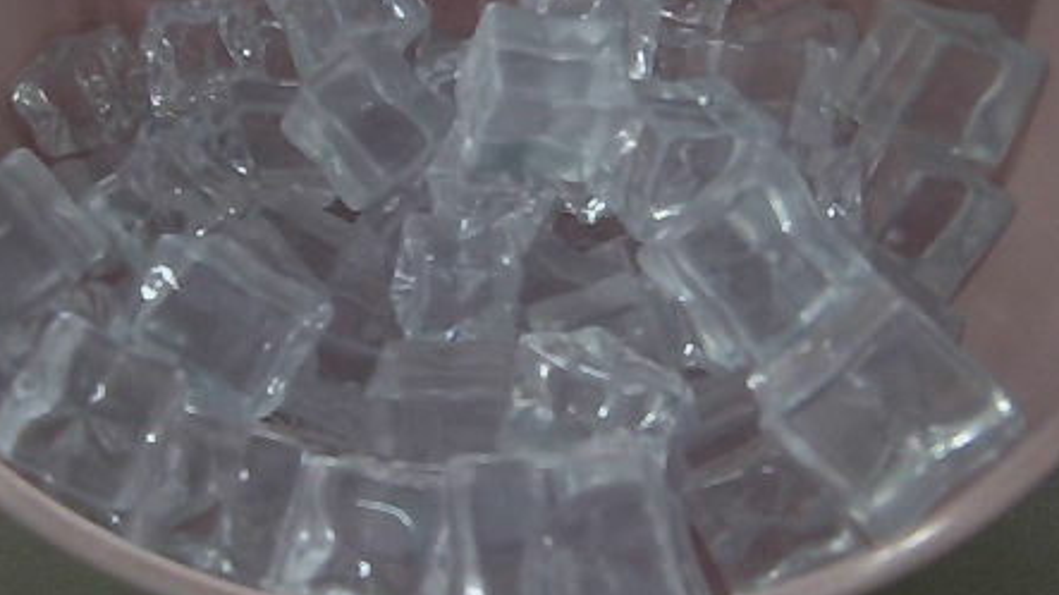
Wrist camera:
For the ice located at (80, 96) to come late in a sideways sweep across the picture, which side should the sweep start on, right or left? right
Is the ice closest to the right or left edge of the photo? left
